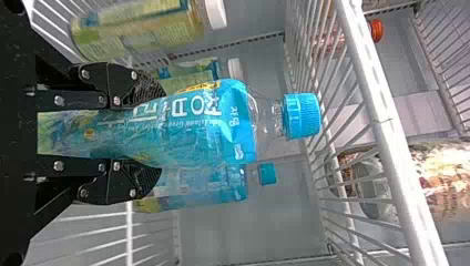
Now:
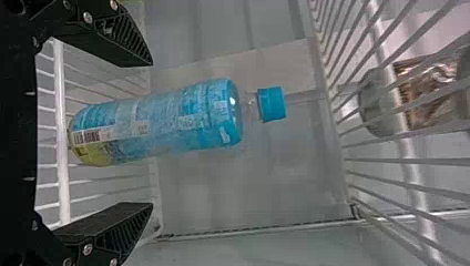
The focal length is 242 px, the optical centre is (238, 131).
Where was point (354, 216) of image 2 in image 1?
[329, 253]
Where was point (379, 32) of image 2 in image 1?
[329, 137]
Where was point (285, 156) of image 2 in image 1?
[278, 205]
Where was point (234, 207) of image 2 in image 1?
[238, 246]
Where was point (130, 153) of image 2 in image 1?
[172, 205]
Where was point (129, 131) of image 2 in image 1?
[174, 190]
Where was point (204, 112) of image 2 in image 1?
[225, 180]
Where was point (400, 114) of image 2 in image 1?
[343, 187]
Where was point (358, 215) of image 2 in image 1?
[332, 252]
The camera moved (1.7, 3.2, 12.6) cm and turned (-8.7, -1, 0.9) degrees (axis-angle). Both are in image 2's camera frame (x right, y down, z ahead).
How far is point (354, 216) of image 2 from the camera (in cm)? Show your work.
Match in image 1: (329, 253)
Lens distortion: small
Corrected for the turn = (329, 253) rotated by (8.7, 1, -0.9) degrees = (330, 209)
Disparity in x = 330 - 354 = -24 px
Pixels from centre = 330 - 238 = 92 px
Depth = (focal length * move right - pixels from centre * move ahead) / disparity = (242 * 1.7 - 92 * 12.6) / (-24) = (411.4 - 1159.2) / (-24) = -747.8 / (-24) = 31.2 cm
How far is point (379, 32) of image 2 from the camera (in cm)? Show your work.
Match in image 1: (329, 137)
Lens distortion: small
Corrected for the turn = (329, 137) rotated by (8.7, 1, -0.9) degrees = (334, 99)
Disparity in y = 99 - 32 = 67 px
Pixels from centre = 99 - 131 = -32 px
Depth = (focal length * move down - pixels from centre * move ahead) / disparity = (242 * 3.2 - (-32) * 12.6) / 67 = (774.4 - (-403.2)) / 67 = 1177.6 / 67 = 17.6 cm
